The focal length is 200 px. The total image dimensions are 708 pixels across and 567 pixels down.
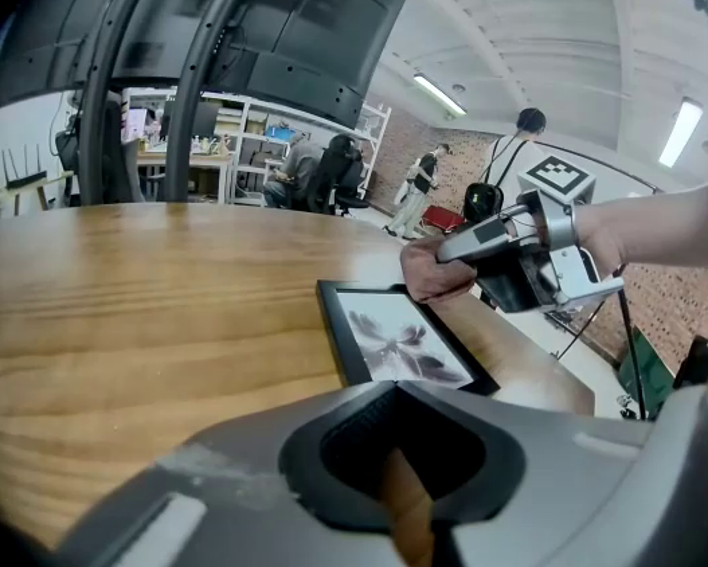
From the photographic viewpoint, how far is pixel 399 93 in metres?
2.903

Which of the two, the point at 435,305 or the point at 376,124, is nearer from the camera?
the point at 435,305

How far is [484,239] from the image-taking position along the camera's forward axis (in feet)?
0.562

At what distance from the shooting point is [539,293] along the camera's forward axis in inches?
6.55

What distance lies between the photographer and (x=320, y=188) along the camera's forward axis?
187.2cm

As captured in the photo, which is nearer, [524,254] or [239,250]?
[524,254]

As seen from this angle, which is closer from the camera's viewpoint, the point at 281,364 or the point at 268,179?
the point at 281,364

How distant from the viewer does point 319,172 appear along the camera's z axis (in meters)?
1.711

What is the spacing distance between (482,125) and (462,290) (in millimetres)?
4473

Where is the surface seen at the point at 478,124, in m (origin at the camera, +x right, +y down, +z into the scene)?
(2.245, -3.049, 2.765)

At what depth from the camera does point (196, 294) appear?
161mm

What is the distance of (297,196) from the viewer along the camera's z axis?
1.886 m

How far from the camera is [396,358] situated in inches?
5.88

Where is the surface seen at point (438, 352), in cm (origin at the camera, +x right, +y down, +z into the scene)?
(7.3, 6.2, 16.3)

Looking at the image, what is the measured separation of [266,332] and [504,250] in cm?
22.6

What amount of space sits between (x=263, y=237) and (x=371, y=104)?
14.906 feet

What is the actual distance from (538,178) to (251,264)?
0.320 metres
